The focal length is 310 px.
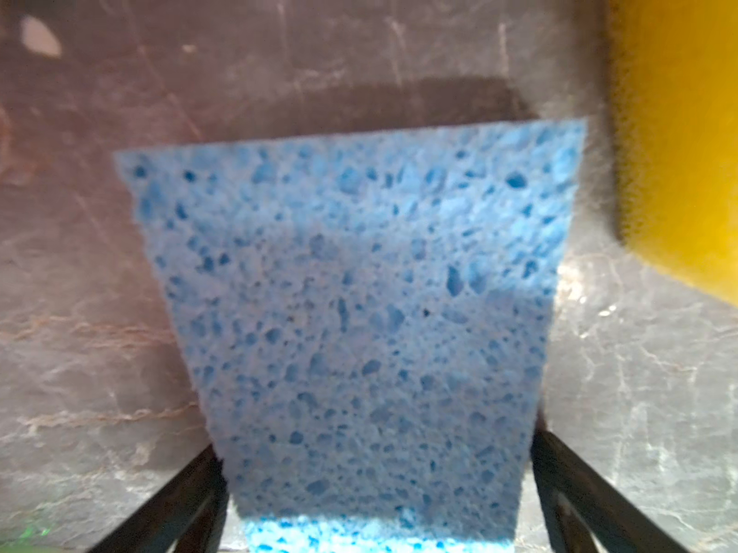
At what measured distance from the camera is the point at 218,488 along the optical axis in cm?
8.8

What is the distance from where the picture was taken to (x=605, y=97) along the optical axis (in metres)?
0.06

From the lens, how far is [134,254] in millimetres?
76

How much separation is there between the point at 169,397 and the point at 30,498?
72 millimetres

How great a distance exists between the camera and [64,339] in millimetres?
87

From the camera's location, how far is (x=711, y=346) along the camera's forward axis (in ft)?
0.26

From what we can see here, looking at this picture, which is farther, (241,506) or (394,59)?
(241,506)

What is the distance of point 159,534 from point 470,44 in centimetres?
11.1

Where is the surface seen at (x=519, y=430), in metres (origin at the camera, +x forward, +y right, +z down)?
(0.070, 0.034, 0.033)

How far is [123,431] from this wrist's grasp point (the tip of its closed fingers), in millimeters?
79

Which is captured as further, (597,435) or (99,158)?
(597,435)

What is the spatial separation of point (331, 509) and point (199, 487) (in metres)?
0.03

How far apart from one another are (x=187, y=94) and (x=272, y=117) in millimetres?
17

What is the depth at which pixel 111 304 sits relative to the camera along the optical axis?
3.22 inches

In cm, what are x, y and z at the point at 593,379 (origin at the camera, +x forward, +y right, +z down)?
(8.4, 6.2, 2.7)

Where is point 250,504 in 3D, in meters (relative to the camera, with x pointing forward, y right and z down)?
(0.082, -0.030, 0.055)

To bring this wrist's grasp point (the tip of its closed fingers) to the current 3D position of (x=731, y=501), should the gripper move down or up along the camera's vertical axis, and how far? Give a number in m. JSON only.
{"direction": "down", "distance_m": 0.021}

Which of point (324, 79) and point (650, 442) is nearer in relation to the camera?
point (324, 79)

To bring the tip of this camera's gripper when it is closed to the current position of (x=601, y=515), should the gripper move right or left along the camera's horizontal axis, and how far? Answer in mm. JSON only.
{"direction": "right", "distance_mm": 45}

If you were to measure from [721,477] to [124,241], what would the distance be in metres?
0.18

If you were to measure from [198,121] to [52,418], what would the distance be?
97 mm

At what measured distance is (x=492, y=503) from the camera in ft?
0.26

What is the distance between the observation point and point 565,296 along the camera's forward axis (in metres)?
0.07

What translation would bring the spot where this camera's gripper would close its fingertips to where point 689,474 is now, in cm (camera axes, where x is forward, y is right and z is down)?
(0.0, 9.9, 1.0)

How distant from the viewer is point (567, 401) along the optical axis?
0.09 metres
